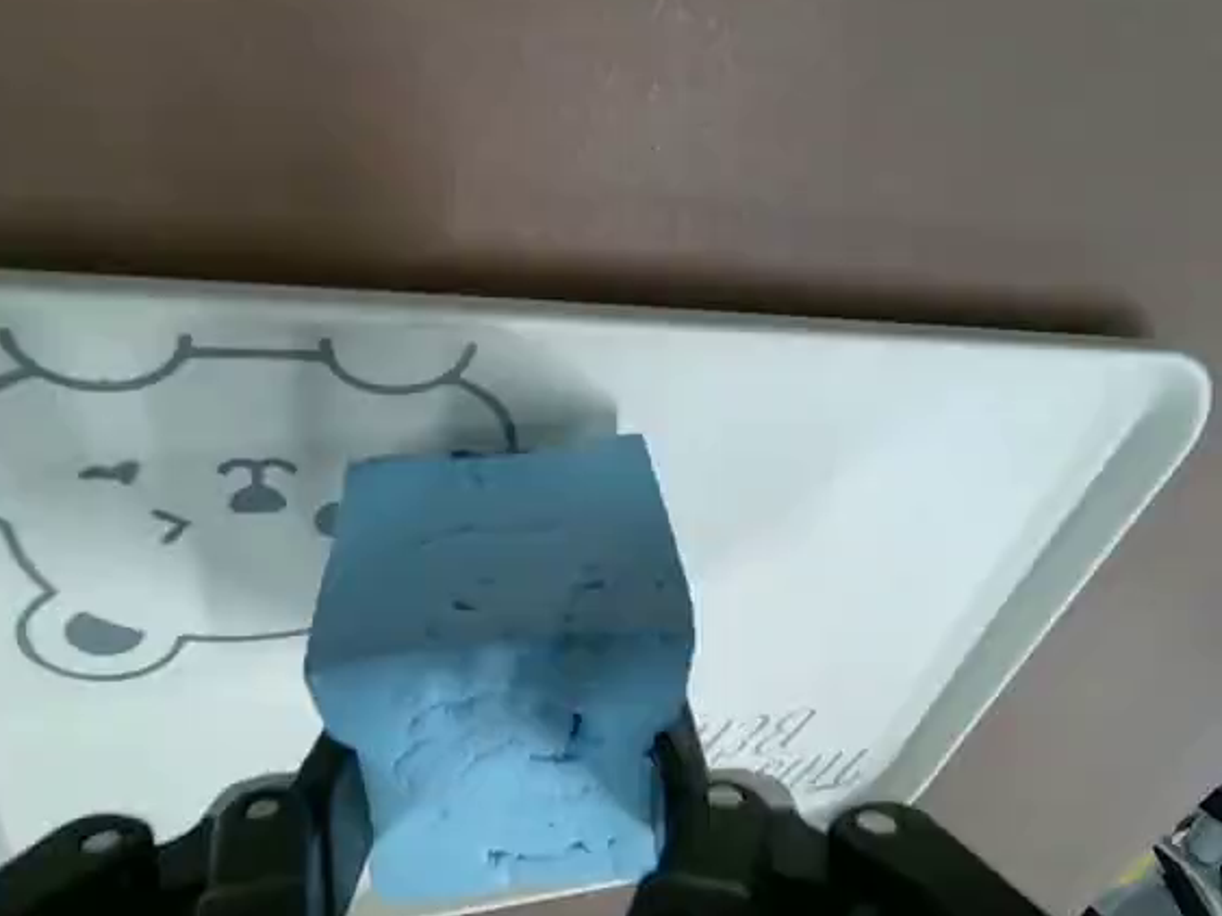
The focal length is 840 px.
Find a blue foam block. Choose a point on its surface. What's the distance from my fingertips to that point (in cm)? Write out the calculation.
Where the fingertips would meet: at (521, 717), depth ≈ 15.6 cm
Blue foam block: at (504, 637), depth ≈ 12.2 cm
Ahead = object depth - fingertip depth = 12.2 - 15.6 = -3.4 cm
Right of the fingertips ≈ -0.1 cm
Down from the fingertips ≈ -2.4 cm
Total distance = √(ahead² + right² + down²) = √((-3.4)² + (-0.1)² + (-2.4)²) = 4.2 cm
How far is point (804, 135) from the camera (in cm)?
15.3
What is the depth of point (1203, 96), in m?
0.17
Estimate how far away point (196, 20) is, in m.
0.12
